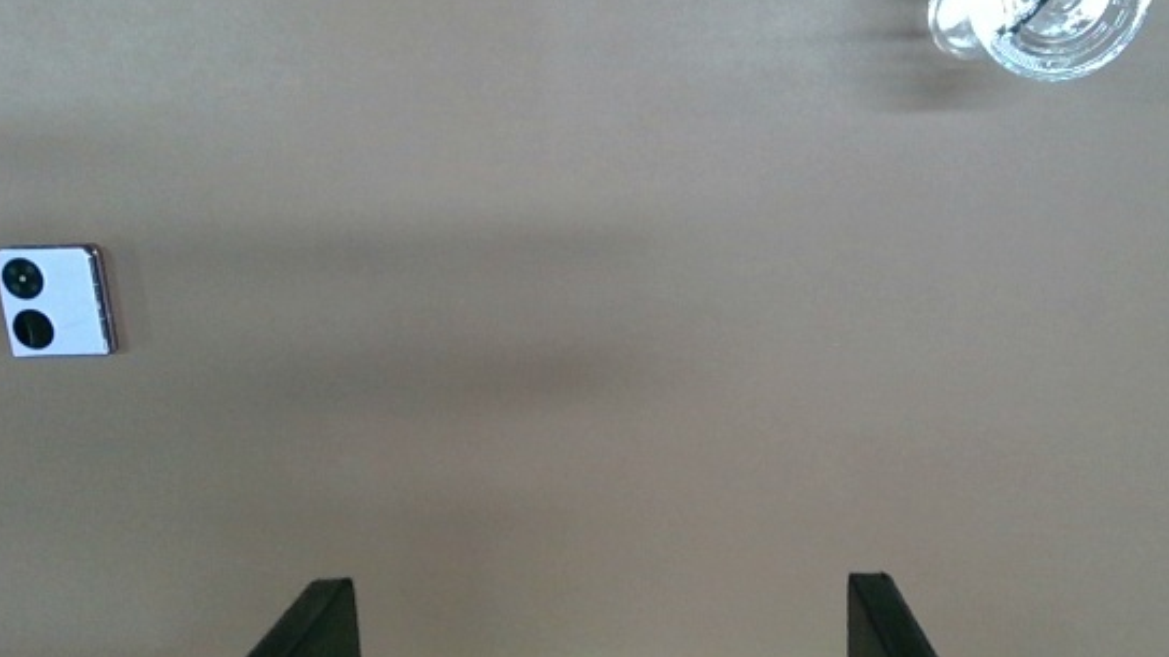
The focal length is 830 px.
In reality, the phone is 0.081 metres wide.
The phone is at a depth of 0.624 metres.
